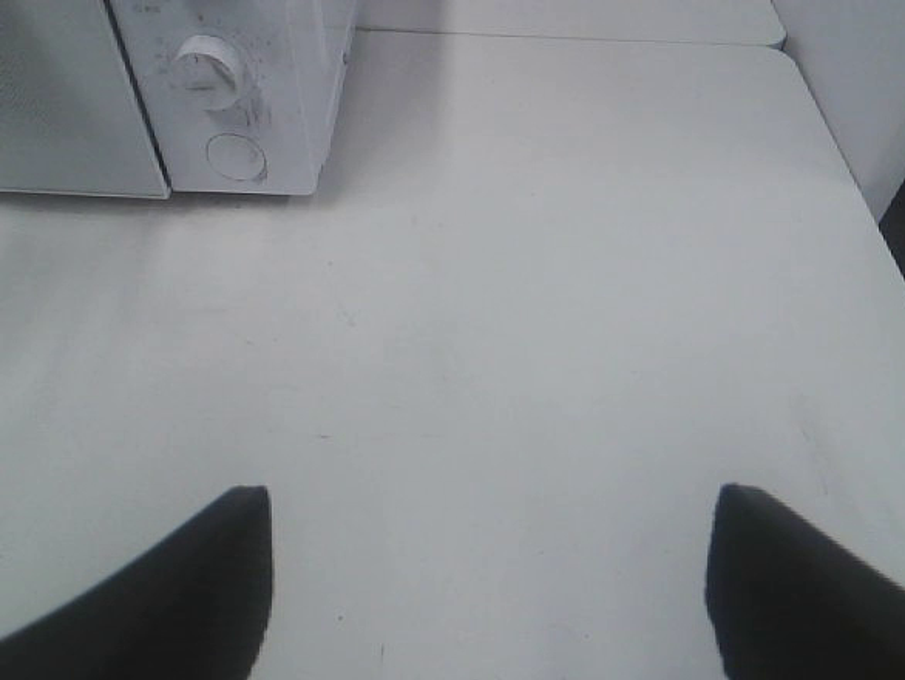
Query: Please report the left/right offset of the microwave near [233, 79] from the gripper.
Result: Left by 0.14 m.
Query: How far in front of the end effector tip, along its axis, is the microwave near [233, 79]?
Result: About 0.35 m.
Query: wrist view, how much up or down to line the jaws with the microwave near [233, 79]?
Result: Up by 0.05 m.
